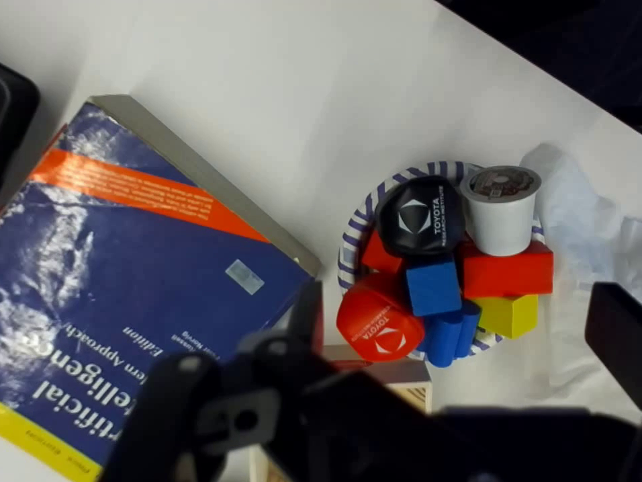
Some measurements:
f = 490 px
Q: How far does the white cylinder extend at its longest?
(a) 2.4 inches (b) 4.9 inches
A: a
Q: The yellow block @ (508, 313) width?
(a) 1.5 inches (b) 0.8 inches
A: a
Q: To pick up the blue block @ (430, 271), how wide is it across?
(a) 1.2 inches (b) 3.6 inches (c) 2.1 inches
A: a
